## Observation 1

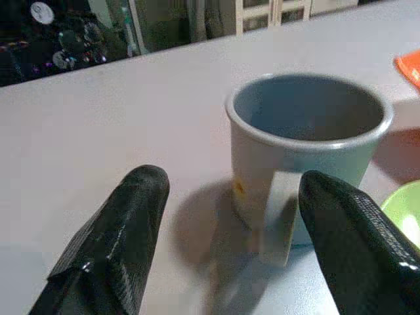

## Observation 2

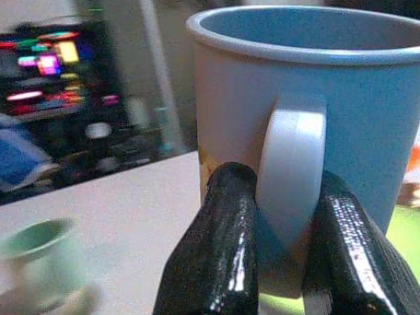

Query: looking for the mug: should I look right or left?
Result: Left.
